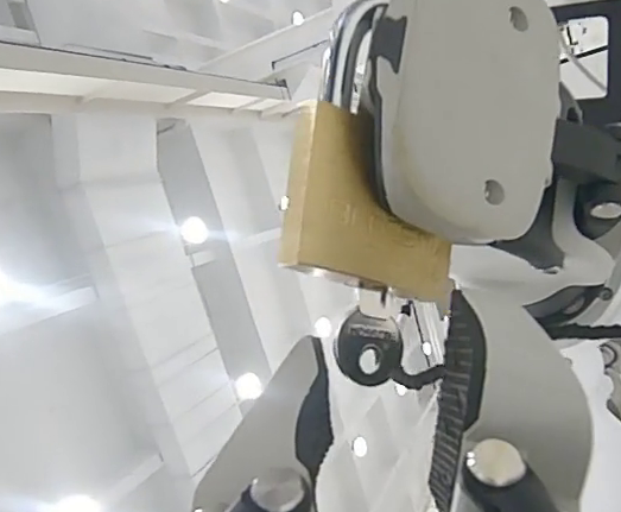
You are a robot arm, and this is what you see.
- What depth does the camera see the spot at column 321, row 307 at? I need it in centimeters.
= 643.4
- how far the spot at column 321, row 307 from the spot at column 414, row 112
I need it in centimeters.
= 633.9
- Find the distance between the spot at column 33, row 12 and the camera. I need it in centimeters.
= 409.2
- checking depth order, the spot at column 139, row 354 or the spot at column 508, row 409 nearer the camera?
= spot at column 508, row 409
